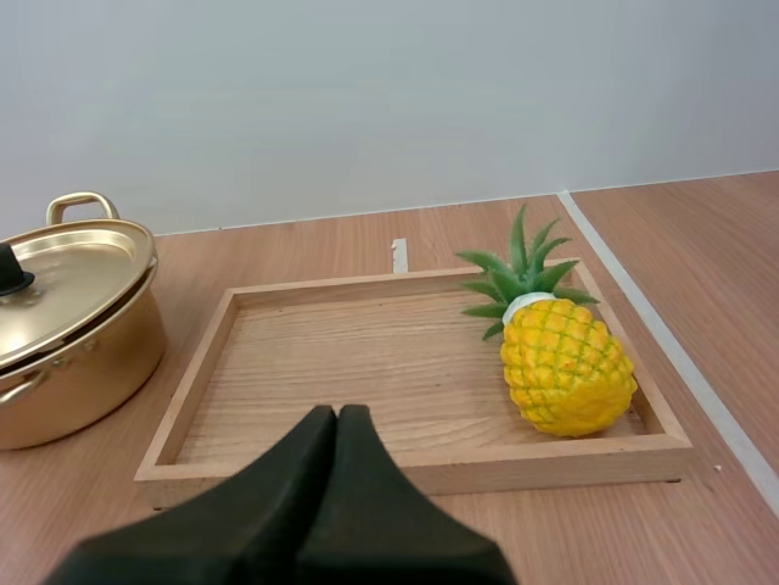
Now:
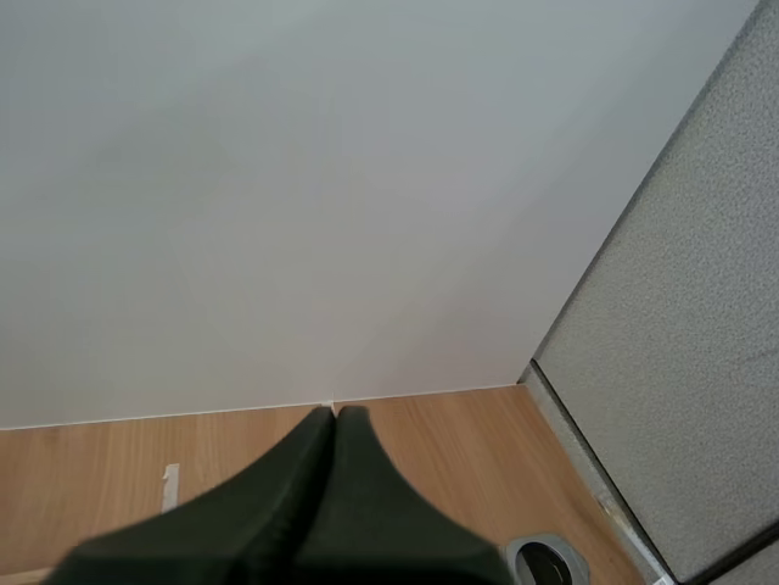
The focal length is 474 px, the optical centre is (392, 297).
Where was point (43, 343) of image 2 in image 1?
[276, 99]
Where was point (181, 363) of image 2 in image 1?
[401, 127]
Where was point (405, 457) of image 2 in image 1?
[677, 226]
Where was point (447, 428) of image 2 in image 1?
[730, 203]
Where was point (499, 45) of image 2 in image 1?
out of view
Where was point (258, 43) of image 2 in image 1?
out of view
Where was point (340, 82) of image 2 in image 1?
out of view
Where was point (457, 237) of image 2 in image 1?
out of view
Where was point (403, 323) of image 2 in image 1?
[658, 43]
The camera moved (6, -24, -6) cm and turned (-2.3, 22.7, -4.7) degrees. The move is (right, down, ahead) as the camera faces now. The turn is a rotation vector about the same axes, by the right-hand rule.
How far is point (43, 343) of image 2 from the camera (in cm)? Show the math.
Same point in image 1: (276, 99)
Lens distortion: small
Corrected for the turn = (276, 99) rotated by (2.3, -22.7, 4.7) degrees = (60, 14)
Parallax in y = 14 - 343 = -329 px
Pixels from centre = 14 - 297 = -283 px
Depth = (focal length * move down - pixels from centre * move ahead) / parallax = (474 * (-24) - (-283) * (-6)) / (-329) = (-11376 - 1698) / (-329) = -13074 / (-329) = 39.7 cm
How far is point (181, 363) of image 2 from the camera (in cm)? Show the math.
Same point in image 1: (401, 127)
Lens distortion: small
Corrected for the turn = (401, 127) rotated by (2.3, -22.7, 4.7) degrees = (220, 86)
Parallax in y = 86 - 363 = -277 px
Pixels from centre = 86 - 297 = -211 px
Depth = (focal length * move down - pixels from centre * move ahead) / parallax = (474 * (-24) - (-211) * (-6)) / (-277) = (-11376 - 1266) / (-277) = -12642 / (-277) = 45.6 cm
